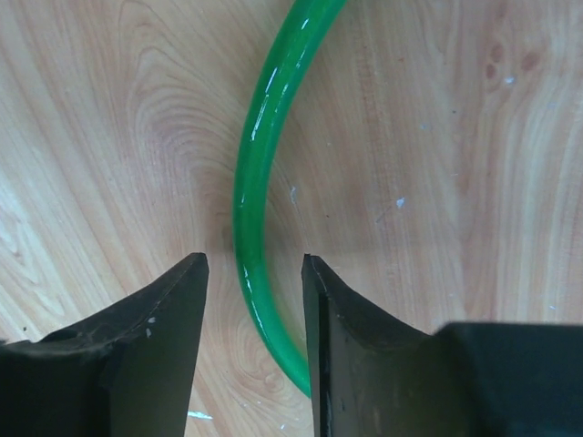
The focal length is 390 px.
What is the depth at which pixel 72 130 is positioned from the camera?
0.129m

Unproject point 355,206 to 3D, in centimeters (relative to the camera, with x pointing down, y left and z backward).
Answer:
(-0.5, -2.4, -14.7)

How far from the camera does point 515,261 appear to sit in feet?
0.533

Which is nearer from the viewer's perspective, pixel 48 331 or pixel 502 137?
pixel 502 137

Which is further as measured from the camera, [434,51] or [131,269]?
[131,269]

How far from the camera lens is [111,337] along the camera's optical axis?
0.070 metres

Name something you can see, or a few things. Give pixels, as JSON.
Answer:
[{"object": "green cable", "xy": [247, 209]}]

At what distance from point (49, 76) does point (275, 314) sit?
0.120 metres

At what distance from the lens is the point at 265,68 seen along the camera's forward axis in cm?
11.6

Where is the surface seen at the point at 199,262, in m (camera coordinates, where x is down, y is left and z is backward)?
(0.015, 0.031, -0.131)

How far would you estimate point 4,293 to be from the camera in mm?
164

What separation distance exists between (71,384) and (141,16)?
0.345ft

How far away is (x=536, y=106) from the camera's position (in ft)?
0.430

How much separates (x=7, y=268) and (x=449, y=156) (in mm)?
181

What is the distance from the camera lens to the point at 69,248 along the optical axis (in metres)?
0.153

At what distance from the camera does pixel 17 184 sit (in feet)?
0.454

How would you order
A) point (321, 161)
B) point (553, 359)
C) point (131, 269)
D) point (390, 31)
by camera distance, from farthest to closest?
point (131, 269), point (321, 161), point (390, 31), point (553, 359)

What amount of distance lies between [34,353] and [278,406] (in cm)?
18.8
